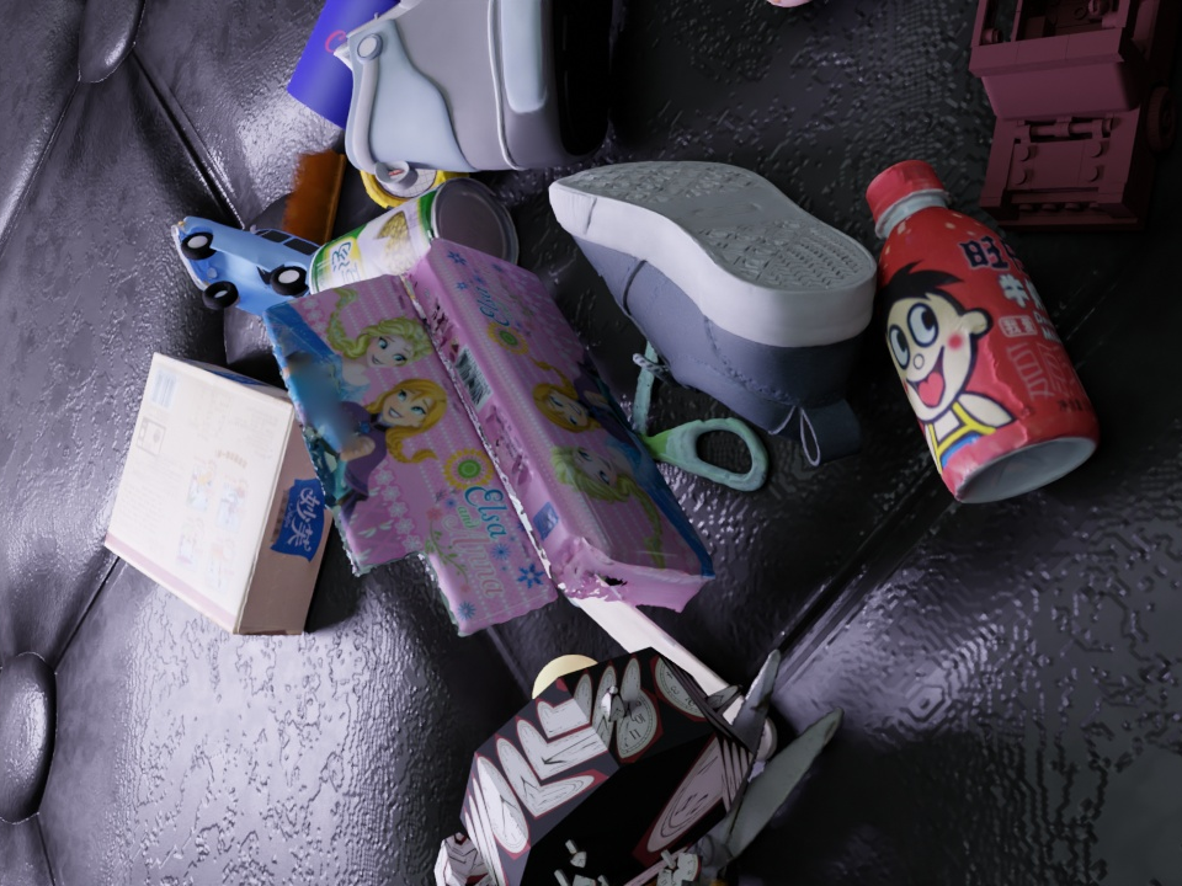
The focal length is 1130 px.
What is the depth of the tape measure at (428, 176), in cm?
70.2
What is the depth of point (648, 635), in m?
0.553
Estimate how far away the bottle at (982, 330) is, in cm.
44.4
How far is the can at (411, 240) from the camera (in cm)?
68.0
